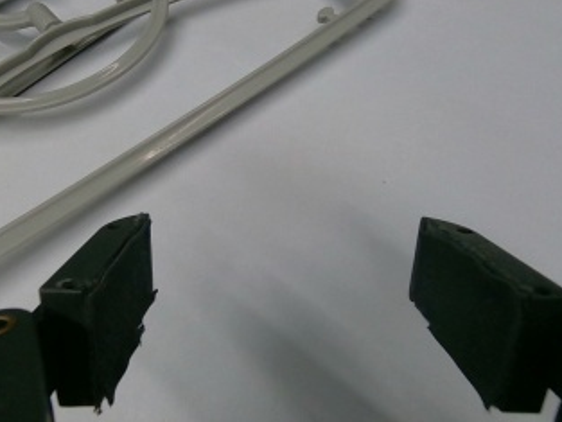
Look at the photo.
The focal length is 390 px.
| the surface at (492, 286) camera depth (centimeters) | 7 |
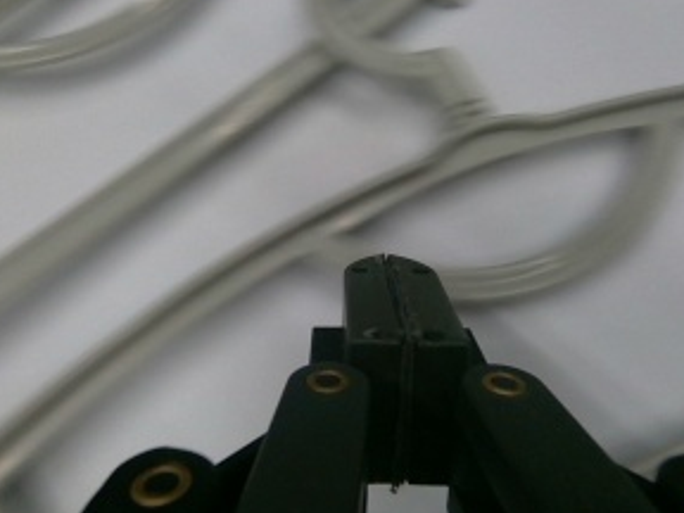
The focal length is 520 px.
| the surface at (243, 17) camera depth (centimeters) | 19 |
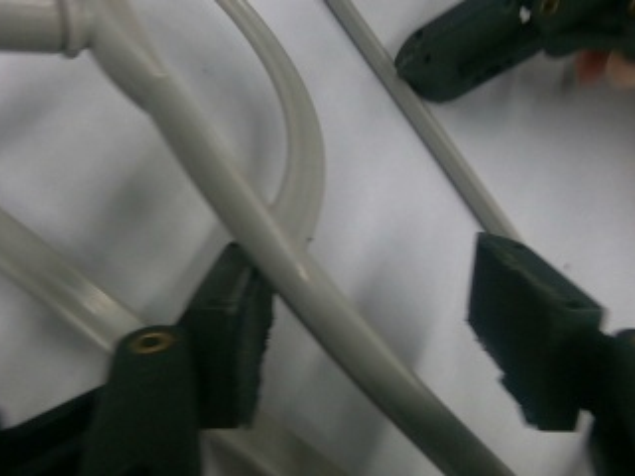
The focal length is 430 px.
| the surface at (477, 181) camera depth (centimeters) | 15 |
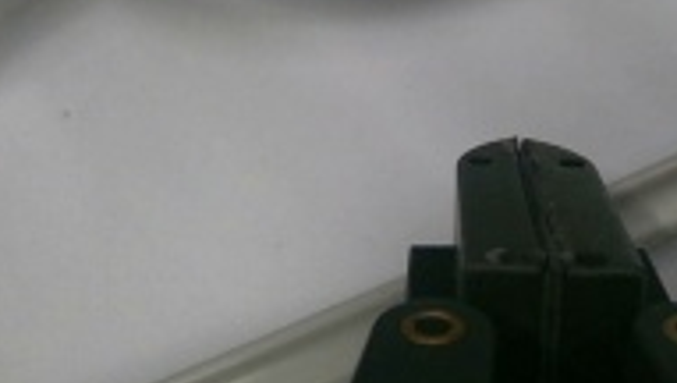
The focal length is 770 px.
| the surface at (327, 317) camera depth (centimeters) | 12 |
